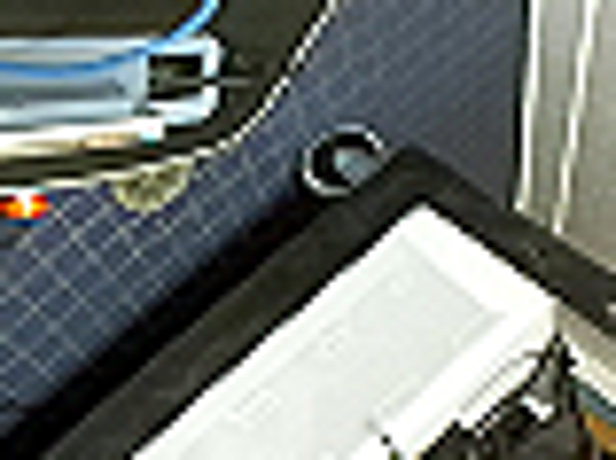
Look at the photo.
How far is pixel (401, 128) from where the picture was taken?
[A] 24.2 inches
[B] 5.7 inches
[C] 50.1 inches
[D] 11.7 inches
C
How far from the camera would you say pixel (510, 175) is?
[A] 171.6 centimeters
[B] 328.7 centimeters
A
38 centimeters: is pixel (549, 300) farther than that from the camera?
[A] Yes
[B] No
A
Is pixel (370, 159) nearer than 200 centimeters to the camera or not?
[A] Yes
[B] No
A
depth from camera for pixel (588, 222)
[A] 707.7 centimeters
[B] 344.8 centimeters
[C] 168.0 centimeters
C
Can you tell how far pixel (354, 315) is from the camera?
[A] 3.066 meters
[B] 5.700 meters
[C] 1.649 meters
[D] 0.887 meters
D
